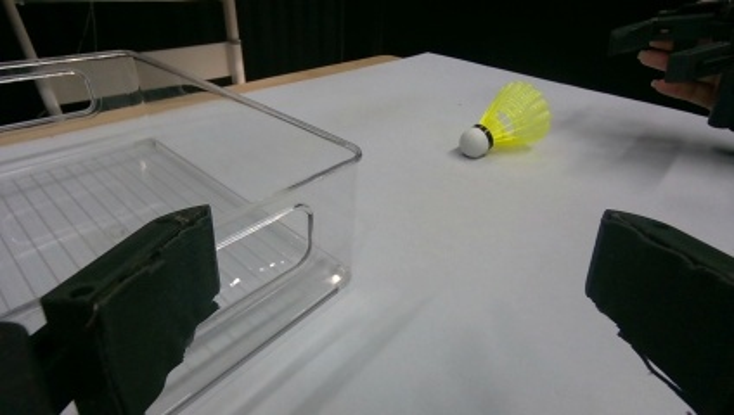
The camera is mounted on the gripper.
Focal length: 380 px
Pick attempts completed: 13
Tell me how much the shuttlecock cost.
I can't tell from the photo how much the shuttlecock cost.

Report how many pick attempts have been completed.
13 pick attempts have been completed.

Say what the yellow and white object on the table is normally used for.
It is normally hit back and forth with rackets in a game of badminton.

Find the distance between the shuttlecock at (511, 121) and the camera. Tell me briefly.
Looks like 34.9 centimeters.

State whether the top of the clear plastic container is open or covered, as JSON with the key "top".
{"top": "open"}

